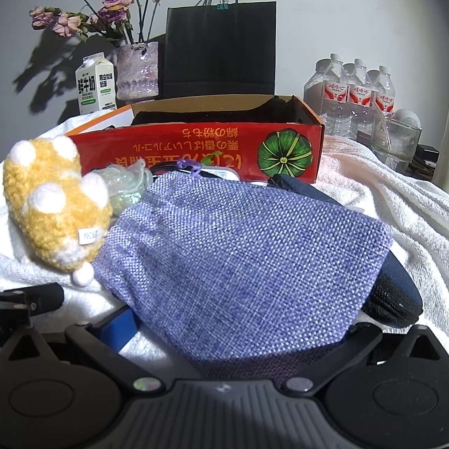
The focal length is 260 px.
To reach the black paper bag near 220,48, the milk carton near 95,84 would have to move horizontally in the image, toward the right.
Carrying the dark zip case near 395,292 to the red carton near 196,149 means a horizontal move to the left in the frame.
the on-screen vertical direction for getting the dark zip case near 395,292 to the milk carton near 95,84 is up
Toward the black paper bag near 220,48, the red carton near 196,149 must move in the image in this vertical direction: up.
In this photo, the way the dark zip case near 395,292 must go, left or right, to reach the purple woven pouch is left.
